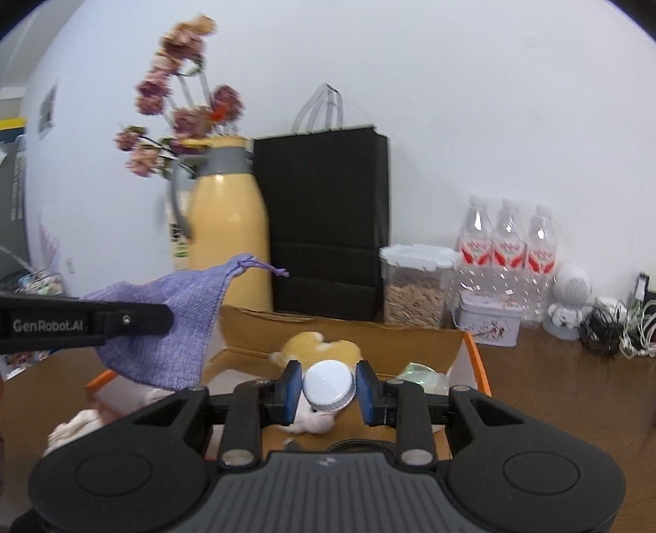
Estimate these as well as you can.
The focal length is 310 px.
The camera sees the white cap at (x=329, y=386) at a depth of 13.7 cm.
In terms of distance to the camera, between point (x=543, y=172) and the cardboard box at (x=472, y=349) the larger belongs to point (x=543, y=172).
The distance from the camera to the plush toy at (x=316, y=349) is 31.9 cm.
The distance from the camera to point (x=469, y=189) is 49.0 cm.
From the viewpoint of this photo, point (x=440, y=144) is 48.3 cm away.
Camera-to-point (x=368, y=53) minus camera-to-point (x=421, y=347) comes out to 12.9 cm.
